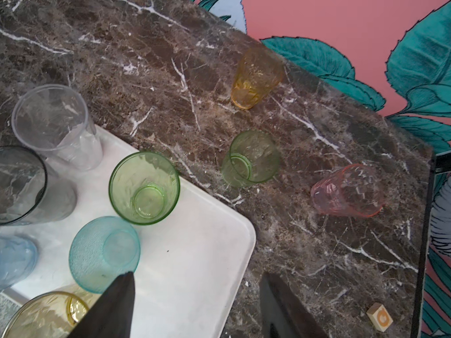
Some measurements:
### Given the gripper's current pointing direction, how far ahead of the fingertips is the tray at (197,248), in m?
Approx. 0.217 m.

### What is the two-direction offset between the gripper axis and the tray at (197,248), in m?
0.001 m right, then 0.216 m down.

